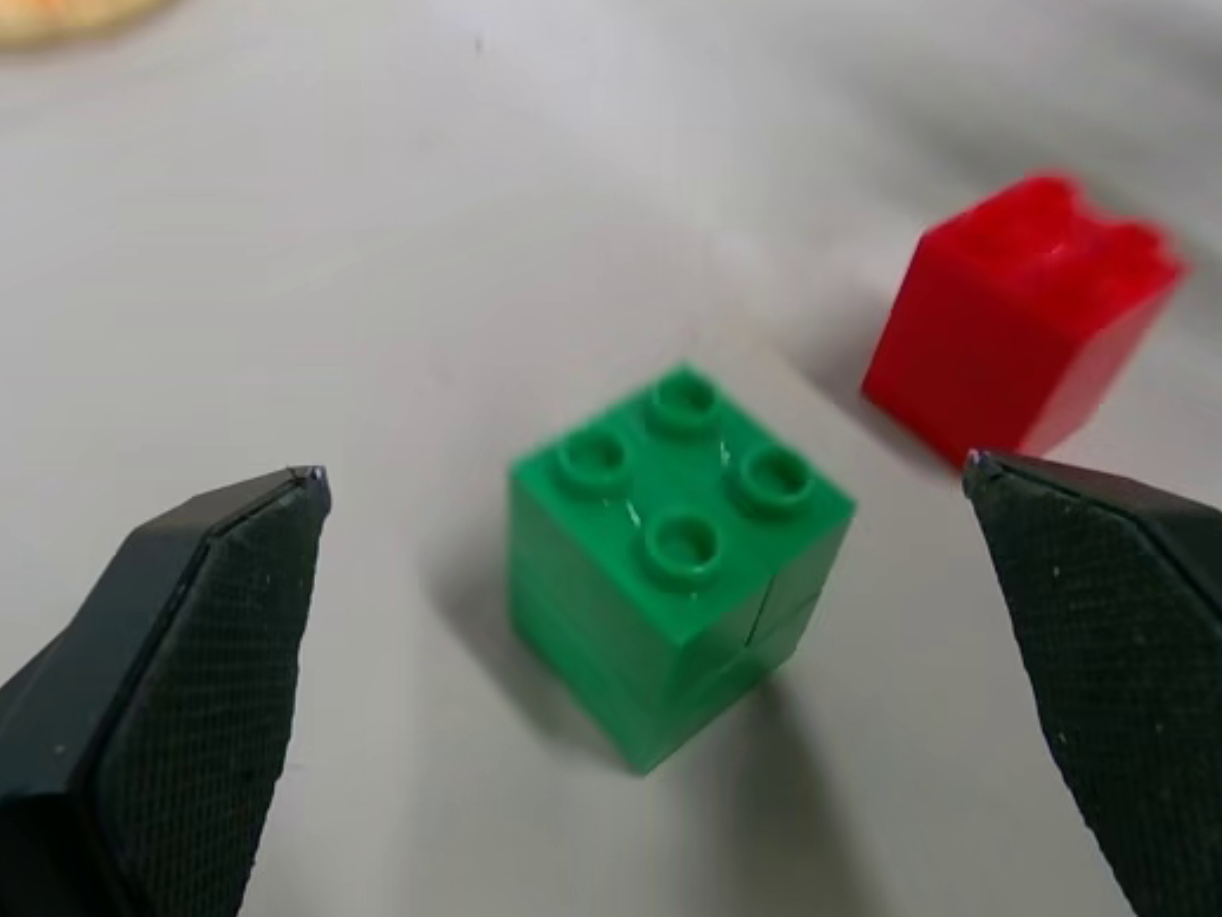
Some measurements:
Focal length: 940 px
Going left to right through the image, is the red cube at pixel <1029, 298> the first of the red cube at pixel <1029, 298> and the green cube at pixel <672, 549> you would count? No.
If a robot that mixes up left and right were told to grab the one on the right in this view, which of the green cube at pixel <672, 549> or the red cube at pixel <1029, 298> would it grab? The green cube.
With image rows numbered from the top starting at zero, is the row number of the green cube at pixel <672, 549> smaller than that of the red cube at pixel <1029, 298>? No.
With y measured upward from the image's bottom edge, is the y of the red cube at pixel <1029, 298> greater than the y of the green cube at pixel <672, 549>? Yes.
